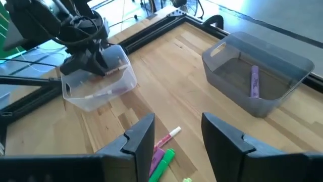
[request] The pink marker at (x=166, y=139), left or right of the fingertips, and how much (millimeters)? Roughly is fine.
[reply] 6 mm left
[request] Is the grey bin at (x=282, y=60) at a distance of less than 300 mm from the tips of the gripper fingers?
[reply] no
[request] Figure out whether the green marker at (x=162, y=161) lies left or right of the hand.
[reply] left
